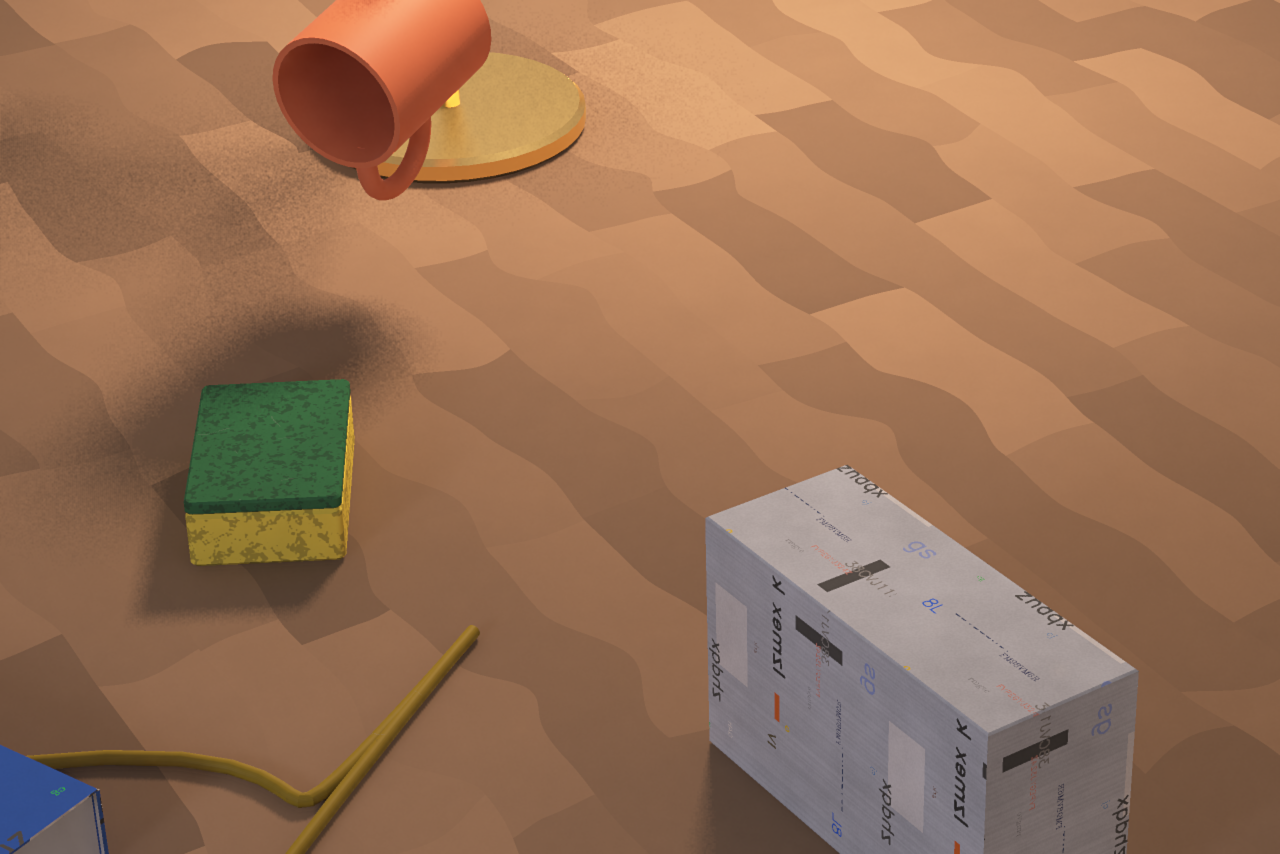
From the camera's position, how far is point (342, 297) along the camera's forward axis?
149.7 centimetres

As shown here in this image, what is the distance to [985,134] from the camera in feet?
5.370

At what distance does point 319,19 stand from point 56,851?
466 mm

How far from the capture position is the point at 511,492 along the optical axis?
1.336 meters

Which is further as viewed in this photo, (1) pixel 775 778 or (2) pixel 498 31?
(2) pixel 498 31

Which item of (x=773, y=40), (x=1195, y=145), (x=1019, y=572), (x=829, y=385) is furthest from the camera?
(x=773, y=40)

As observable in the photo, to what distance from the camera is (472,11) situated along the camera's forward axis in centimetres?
143.7

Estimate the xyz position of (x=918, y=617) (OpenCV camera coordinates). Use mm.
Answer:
(96, 66, 1063)

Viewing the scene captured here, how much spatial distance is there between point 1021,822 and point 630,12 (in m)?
0.858

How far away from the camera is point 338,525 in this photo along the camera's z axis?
128.3 cm

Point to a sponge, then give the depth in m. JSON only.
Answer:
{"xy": [270, 473], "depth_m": 1.293}

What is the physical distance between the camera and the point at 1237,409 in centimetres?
138.1

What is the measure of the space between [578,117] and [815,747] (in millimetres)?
612

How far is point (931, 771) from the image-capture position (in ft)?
3.415

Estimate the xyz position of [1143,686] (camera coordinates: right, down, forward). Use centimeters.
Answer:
(19.6, 10.1, 119.9)

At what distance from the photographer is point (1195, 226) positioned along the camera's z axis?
5.044 feet

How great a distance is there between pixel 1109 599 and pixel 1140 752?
0.342 feet

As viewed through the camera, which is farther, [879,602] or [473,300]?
[473,300]
